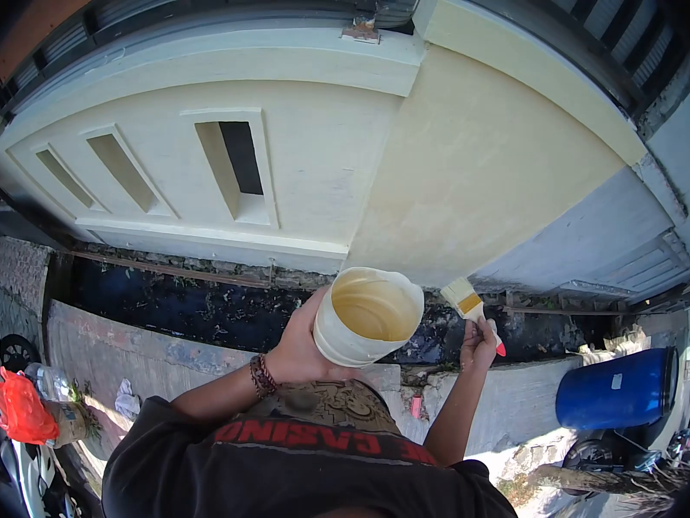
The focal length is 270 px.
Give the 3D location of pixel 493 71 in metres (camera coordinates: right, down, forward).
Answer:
(0.249, -0.316, 0.310)

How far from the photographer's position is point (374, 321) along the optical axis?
0.321 meters

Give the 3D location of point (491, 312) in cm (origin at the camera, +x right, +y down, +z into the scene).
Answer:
(113.0, 41.1, 180.2)

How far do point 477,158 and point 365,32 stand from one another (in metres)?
0.380

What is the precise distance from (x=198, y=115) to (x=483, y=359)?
78.6cm

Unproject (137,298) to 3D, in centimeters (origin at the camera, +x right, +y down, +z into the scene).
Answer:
(-144.5, 27.0, 141.5)

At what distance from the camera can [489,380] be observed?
4.311 feet

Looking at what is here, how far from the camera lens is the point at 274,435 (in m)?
0.198

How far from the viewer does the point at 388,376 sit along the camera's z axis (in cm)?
129.1

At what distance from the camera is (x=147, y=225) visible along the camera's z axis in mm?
987

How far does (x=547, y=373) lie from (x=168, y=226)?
2.383 meters

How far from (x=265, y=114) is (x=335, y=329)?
0.494 meters

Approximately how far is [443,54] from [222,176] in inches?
28.07

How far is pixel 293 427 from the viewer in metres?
0.220

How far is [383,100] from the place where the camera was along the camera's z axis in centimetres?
43.6

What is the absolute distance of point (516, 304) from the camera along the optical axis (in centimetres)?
160.9

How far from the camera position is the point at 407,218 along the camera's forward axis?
33.15 inches

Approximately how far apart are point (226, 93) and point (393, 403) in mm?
1443
